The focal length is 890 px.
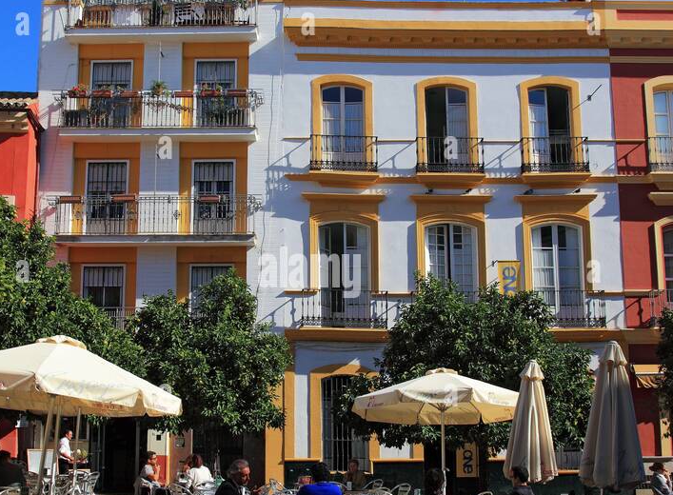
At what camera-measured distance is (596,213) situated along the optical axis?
23.7 meters

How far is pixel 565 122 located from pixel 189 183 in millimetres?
10222

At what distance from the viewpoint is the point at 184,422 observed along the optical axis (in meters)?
17.8

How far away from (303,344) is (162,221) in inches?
190

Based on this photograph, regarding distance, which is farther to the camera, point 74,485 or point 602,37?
point 602,37

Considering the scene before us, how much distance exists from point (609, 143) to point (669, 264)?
11.7ft

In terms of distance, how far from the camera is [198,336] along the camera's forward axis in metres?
18.0

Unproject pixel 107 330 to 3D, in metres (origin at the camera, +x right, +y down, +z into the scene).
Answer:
(-4.37, 1.59, 16.69)

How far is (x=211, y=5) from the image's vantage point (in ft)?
80.0

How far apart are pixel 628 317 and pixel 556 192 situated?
3747 mm

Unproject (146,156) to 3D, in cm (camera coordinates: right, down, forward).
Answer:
(-500, -237, 2337)

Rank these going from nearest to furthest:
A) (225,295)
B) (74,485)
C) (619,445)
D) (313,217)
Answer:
(619,445) < (74,485) < (225,295) < (313,217)

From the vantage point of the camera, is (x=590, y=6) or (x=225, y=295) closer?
(x=225, y=295)

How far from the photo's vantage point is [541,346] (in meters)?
16.4

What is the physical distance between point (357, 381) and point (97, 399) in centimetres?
895

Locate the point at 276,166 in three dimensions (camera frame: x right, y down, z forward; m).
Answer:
(-1.58, -2.12, 23.50)

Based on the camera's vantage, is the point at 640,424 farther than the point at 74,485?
Yes

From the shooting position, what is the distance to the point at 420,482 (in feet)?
71.2

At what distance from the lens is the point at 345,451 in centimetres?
2196

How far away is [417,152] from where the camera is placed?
2377cm

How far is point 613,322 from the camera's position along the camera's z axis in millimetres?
22882

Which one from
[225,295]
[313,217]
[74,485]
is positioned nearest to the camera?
[74,485]

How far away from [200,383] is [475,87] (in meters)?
11.8
